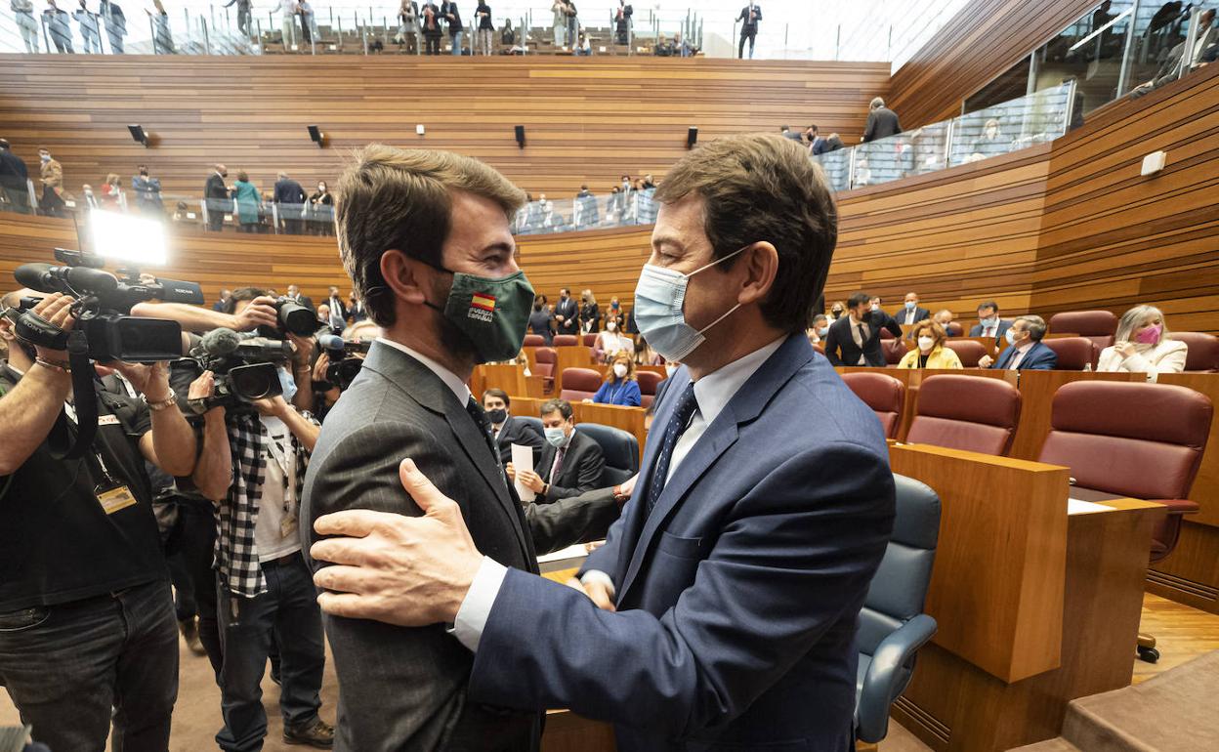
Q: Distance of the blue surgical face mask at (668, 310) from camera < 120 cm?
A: Yes
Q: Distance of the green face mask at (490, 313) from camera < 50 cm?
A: No
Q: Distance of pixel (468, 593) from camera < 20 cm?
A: No
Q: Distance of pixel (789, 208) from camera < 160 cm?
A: Yes
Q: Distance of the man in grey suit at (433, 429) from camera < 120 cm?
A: Yes
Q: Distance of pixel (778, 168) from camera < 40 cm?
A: No
